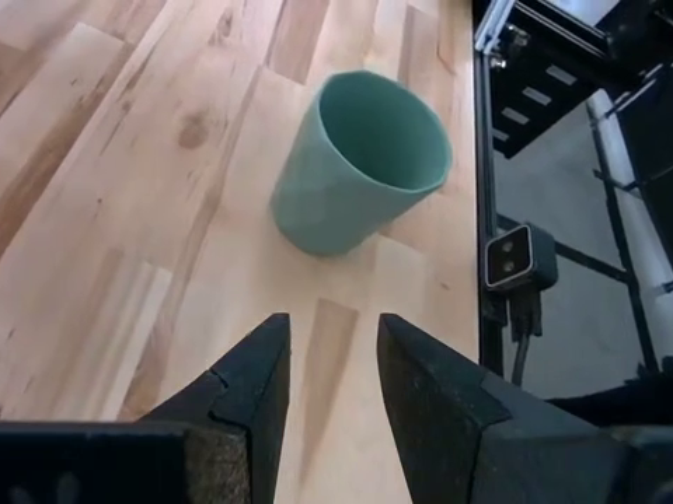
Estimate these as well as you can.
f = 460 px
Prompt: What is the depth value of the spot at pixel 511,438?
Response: approximately 5.6 cm

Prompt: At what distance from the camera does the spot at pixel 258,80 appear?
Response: approximately 37.5 cm

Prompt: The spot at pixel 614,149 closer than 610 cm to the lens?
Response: yep

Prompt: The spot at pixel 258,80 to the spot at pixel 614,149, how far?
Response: approximately 275.1 cm

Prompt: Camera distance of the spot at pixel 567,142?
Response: approximately 241.9 cm

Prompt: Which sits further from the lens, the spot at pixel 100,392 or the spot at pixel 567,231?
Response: the spot at pixel 567,231

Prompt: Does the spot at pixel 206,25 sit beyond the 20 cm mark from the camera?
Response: yep

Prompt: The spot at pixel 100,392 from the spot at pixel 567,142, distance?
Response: approximately 262.7 cm

